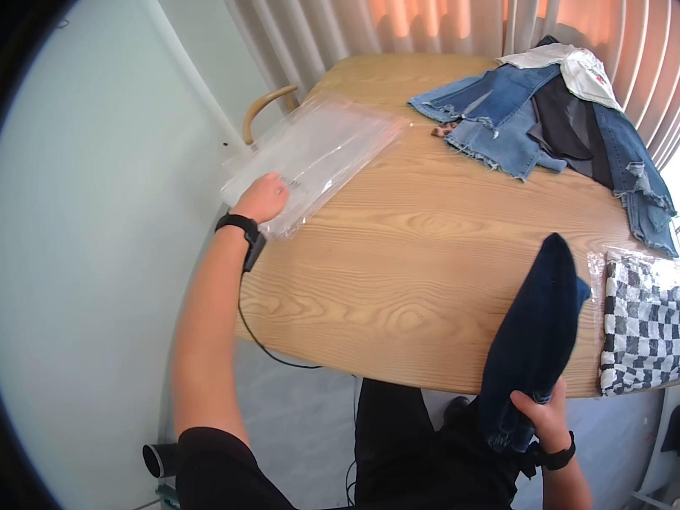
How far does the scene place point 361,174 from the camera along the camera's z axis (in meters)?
0.536

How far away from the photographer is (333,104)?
723 mm

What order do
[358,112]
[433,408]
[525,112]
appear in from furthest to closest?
[433,408] > [358,112] > [525,112]

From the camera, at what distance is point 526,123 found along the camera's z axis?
1.515ft

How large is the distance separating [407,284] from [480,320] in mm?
132

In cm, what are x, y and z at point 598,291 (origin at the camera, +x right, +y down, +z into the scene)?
(44.7, 6.1, 28.5)

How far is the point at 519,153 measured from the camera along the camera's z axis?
439 millimetres

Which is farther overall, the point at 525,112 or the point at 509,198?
the point at 525,112

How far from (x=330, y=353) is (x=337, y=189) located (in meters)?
0.320

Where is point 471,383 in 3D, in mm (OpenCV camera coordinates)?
(187, 190, 315)

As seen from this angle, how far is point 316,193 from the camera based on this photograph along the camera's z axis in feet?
1.729

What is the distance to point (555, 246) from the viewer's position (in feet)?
0.646

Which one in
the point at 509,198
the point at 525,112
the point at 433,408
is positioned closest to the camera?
the point at 509,198

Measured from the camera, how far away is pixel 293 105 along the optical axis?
3.724ft

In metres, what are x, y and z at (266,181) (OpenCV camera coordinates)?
(-0.137, -0.134, 0.454)

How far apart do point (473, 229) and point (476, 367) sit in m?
0.239

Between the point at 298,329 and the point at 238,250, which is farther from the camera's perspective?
the point at 298,329

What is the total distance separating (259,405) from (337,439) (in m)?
0.426

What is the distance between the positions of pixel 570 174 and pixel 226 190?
2.786ft

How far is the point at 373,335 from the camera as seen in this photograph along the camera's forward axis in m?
0.393

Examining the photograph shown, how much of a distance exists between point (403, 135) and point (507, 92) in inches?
13.97

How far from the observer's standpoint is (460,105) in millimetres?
555

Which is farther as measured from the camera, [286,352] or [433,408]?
[433,408]
